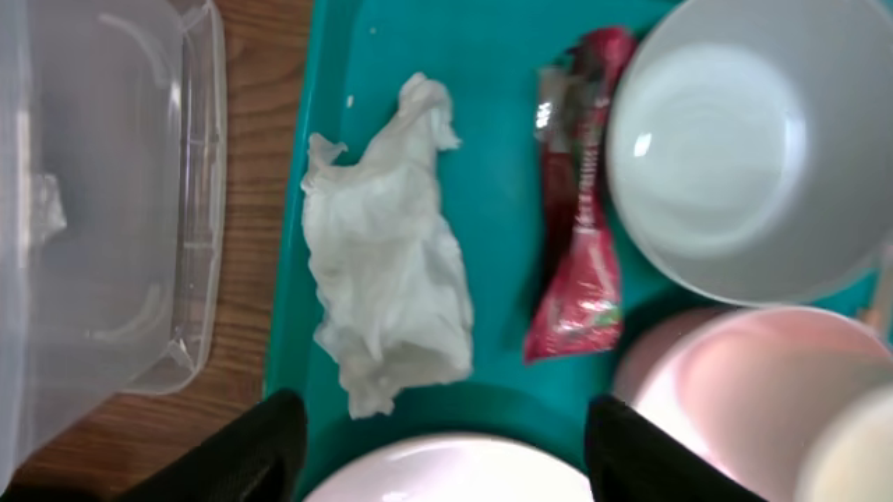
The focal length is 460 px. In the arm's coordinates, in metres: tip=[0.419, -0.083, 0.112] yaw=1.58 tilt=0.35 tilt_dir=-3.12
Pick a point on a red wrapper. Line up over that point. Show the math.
Red wrapper: pixel (575, 328)
Going straight down, the gripper lands at: (446, 306)
Offset right in the image ≈ 0.057 m
Offset up in the image ≈ -0.011 m
Image right, in the arm's axes = (cos(yaw), sin(yaw)) = (cos(1.58), sin(1.58)) = (-0.009, 1.000)
Image up, in the arm's axes = (-sin(yaw), cos(yaw)) = (-1.000, -0.009)
Move = offset right × image right + offset up × image up = 0.057 × (-0.009, 1.000) + (-0.011) × (-1.000, -0.009) = (0.010, 0.057) m
New position = tip + move = (0.419, -0.083) + (0.010, 0.057) = (0.429, -0.026) m
Length of the move = √(0.010² + 0.057²) = 0.058 m
Lined up before moving (within 0.02 m)? 0.058 ≥ 0.02, so no
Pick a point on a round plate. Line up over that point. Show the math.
Round plate: pixel (466, 467)
Going straight down, the gripper lands at: (446, 306)
Offset right in the image ≈ 0.010 m
Offset up in the image ≈ -0.085 m
Image right, in the arm's axes = (cos(yaw), sin(yaw)) = (cos(1.58), sin(1.58)) = (-0.009, 1.000)
Image up, in the arm's axes = (-sin(yaw), cos(yaw)) = (-1.000, -0.009)
Move = offset right × image right + offset up × image up = 0.010 × (-0.009, 1.000) + (-0.085) × (-1.000, -0.009) = (0.085, 0.011) m
New position = tip + move = (0.419, -0.083) + (0.085, 0.011) = (0.504, -0.072) m
Length of the move = √(0.085² + 0.011²) = 0.086 m
Lined up before moving (within 0.02 m)? 0.086 ≥ 0.02, so no
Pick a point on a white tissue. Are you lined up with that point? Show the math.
White tissue: pixel (385, 253)
Going straight down, the gripper lands at: (446, 306)
Offset right in the image ≈ -0.025 m
Offset up in the image ≈ 0.023 m
Image right, in the arm's axes = (cos(yaw), sin(yaw)) = (cos(1.58), sin(1.58)) = (-0.009, 1.000)
Image up, in the arm's axes = (-sin(yaw), cos(yaw)) = (-1.000, -0.009)
Move = offset right × image right + offset up × image up = -0.025 × (-0.009, 1.000) + 0.023 × (-1.000, -0.009) = (-0.023, -0.025) m
New position = tip + move = (0.419, -0.083) + (-0.023, -0.025) = (0.396, -0.108) m
Length of the move = √((-0.023)² + (-0.025)²) = 0.034 m
Lined up (within 0.02 m)? 0.034 ≥ 0.02, so no
